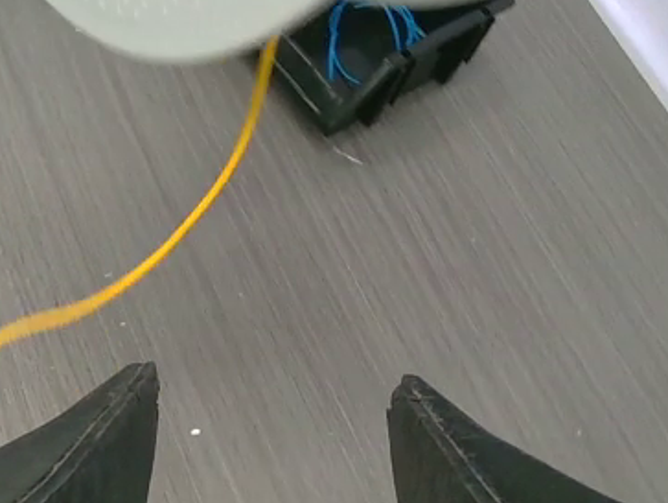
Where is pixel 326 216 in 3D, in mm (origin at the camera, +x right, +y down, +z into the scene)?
(-6, -24, 518)

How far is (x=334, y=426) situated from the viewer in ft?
1.455

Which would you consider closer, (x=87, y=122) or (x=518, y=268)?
(x=87, y=122)

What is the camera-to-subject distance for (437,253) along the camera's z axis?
531mm

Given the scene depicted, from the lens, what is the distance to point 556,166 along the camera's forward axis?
0.610 metres

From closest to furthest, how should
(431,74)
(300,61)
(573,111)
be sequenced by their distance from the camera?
1. (300,61)
2. (431,74)
3. (573,111)

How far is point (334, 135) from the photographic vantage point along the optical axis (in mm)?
555

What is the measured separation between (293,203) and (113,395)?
39.7cm

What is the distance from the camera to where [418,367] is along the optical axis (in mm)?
481

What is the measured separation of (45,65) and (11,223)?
13.2 cm

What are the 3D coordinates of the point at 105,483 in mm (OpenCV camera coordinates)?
(-34, 34, 102)

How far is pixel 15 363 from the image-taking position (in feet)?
1.323

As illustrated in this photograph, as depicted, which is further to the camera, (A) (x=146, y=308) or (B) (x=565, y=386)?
(B) (x=565, y=386)

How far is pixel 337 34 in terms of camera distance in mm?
605

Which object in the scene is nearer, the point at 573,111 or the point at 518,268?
the point at 518,268

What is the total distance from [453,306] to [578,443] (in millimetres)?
124

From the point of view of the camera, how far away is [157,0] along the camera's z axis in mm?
120

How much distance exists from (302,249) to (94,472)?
15.93 inches

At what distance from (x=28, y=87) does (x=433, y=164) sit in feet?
0.994

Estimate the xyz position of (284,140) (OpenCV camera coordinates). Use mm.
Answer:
(-37, -81, 539)

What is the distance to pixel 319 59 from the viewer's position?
584 mm

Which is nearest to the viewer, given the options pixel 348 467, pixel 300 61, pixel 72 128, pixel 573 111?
pixel 348 467

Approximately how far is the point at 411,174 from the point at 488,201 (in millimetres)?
64
